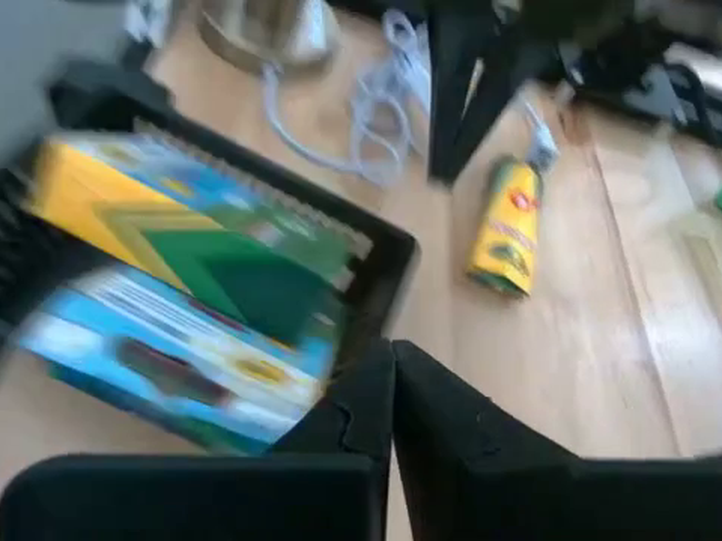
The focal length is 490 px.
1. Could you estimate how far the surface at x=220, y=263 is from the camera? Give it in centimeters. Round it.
15 cm
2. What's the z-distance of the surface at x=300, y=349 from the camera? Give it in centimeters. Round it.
16 cm
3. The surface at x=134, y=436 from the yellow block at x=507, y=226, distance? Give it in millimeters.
225 mm
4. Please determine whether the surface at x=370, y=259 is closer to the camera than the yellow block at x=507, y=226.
yes
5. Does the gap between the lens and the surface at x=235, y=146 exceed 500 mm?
no
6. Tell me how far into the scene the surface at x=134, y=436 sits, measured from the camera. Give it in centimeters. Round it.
19 cm
